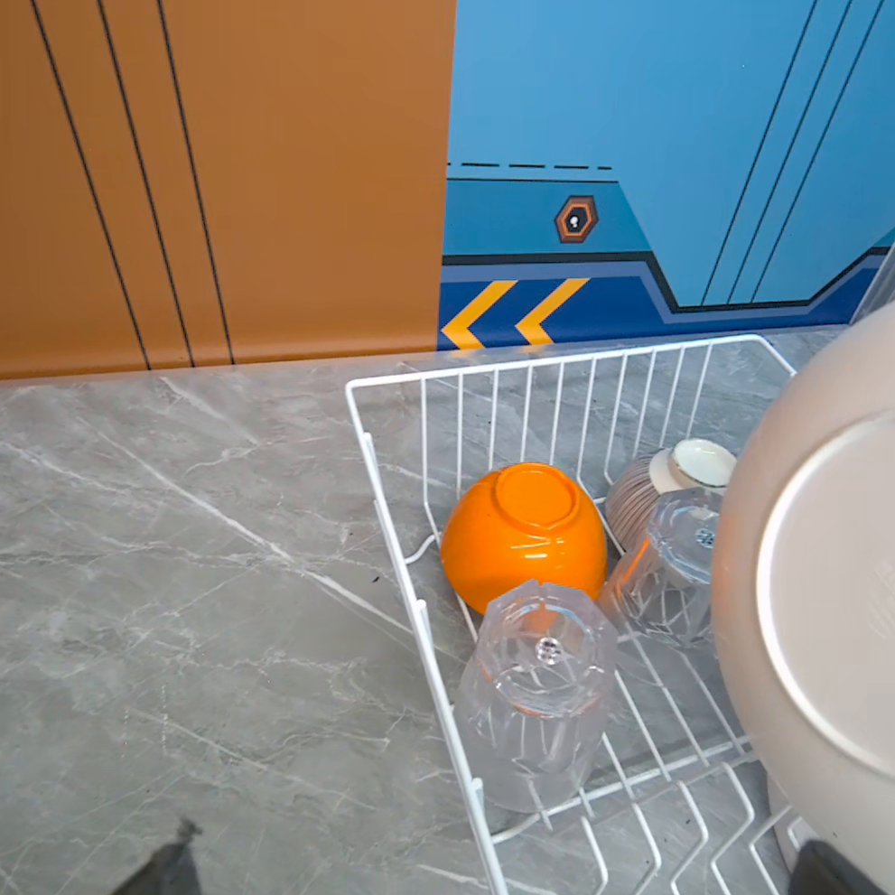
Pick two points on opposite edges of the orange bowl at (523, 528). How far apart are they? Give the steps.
Real size ≈ 10.4 cm
Edges: (441, 547), (600, 524)
Size in pixels = sqrt((600 - 441)^2 + (547 - 524)^2) = 161 px
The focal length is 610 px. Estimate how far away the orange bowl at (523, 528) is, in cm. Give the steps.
Distance from the camera = focal length * real size / size in pixels = 610 * 10.4 / 161 = 39.4 cm
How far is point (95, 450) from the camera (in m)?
0.471
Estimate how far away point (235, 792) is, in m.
0.329
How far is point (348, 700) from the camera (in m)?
0.371
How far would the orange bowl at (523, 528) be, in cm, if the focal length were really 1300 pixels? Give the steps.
Distance from the camera = focal length * real size / size in pixels = 1300 * 10.4 / 161 = 84.0 cm
